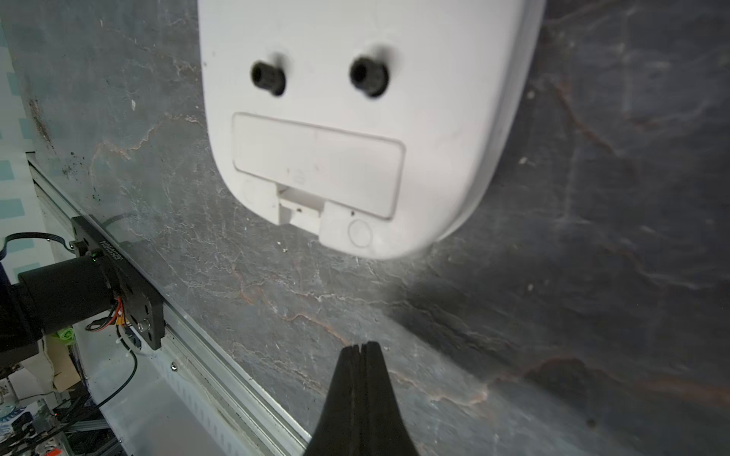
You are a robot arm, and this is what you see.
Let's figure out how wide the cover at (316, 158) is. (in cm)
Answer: 1.7
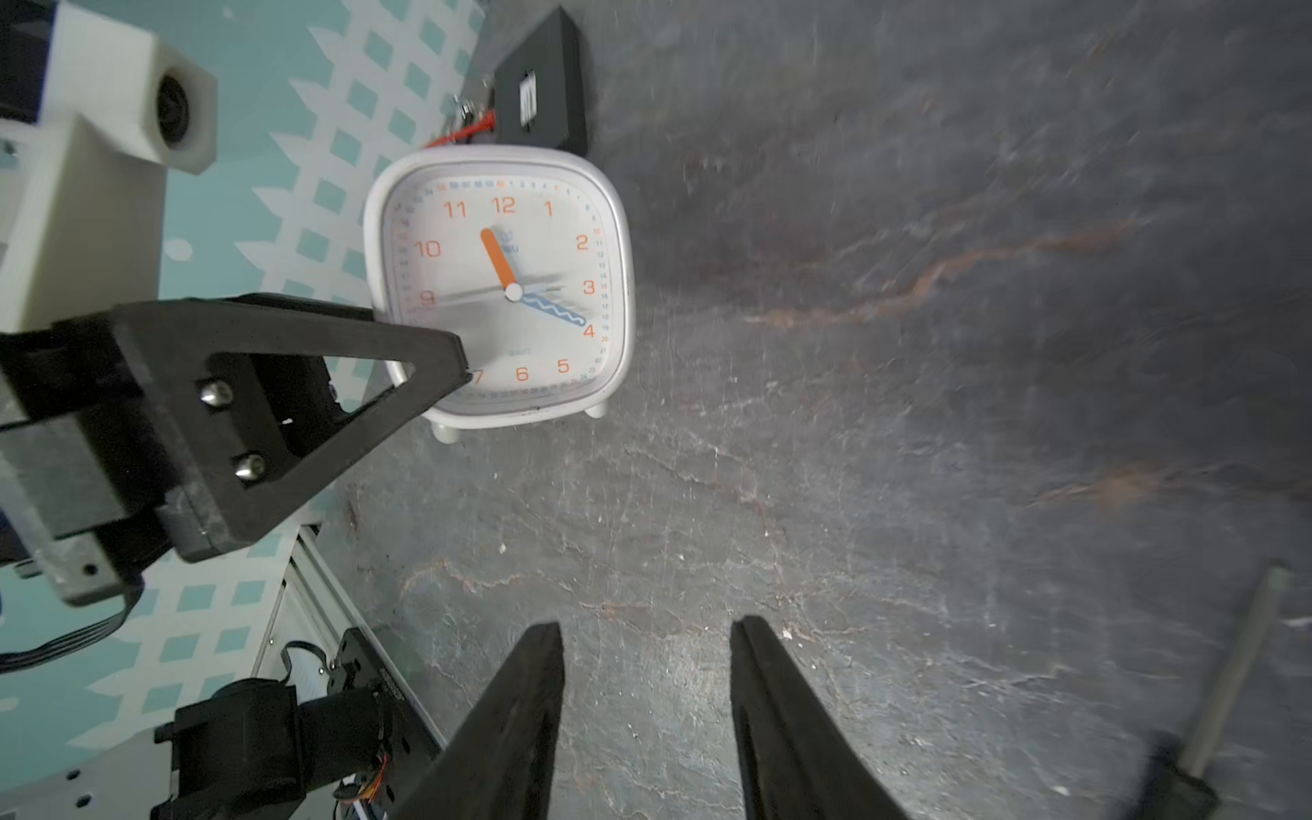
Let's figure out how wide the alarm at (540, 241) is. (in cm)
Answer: 9.8
